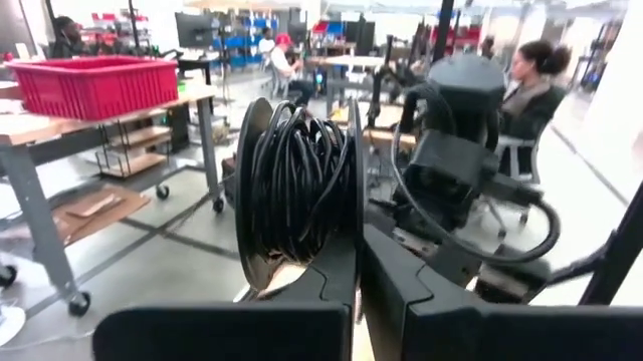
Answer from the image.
* **the surface at column 320, row 204 depth (from camera):** 0.11 meters
* **camera depth of the spool near column 299, row 191:** 0.11 meters
* **depth reading for the surface at column 579, row 237:** 2.57 meters
* **the spool near column 299, row 191 distance from the surface at column 58, row 68:** 1.63 meters
